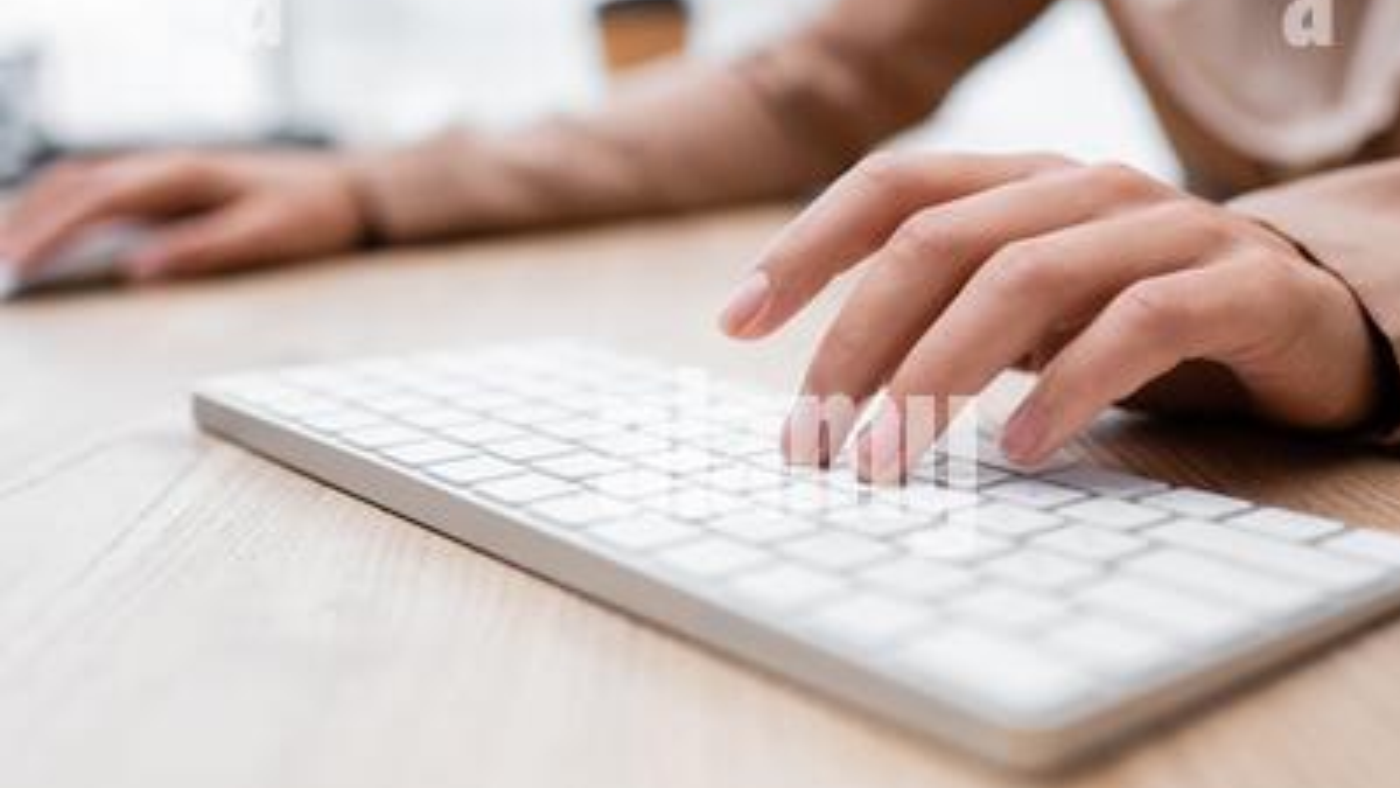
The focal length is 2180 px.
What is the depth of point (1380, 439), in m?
0.550
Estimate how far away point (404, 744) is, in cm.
40.4
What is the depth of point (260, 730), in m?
0.411
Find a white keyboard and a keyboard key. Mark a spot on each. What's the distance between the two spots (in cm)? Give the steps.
White keyboard: at (838, 555), depth ≈ 44.3 cm
Keyboard key: at (1268, 555), depth ≈ 44.6 cm
Difference in the image plane ≈ 8.8 cm
Depth difference = 44.6 - 44.3 = 0.3 cm
Distance = sqrt(difference in the image plane^2 + depth difference^2) = sqrt(8.8^2 + 0.3^2) = 8.8 cm
